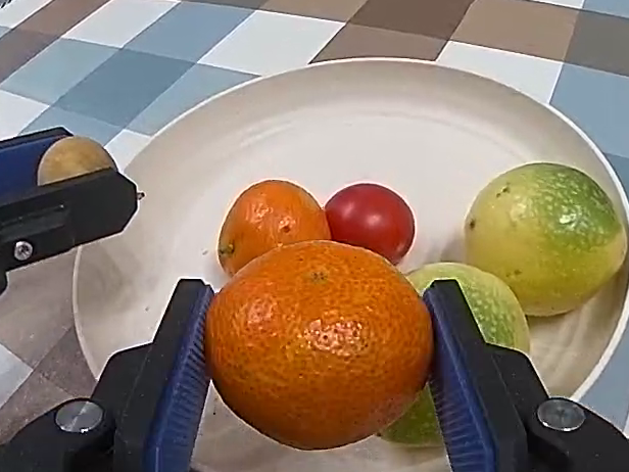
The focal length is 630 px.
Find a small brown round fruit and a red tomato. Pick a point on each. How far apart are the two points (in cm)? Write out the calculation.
Small brown round fruit: pixel (74, 158), depth ≈ 20.9 cm
Red tomato: pixel (370, 220), depth ≈ 22.8 cm
Gap in the image plane ≈ 10.7 cm
Depth gap = 22.8 − 20.9 = 1.9 cm
Total distance = √(gap in the image plane² + depth gap²) = √(10.7² + 1.9²) = 10.9 cm
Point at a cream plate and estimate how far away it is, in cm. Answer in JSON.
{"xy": [389, 111], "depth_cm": 30.8}
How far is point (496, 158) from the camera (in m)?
0.274
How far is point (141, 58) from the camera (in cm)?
41.0
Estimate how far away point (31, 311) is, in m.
0.252
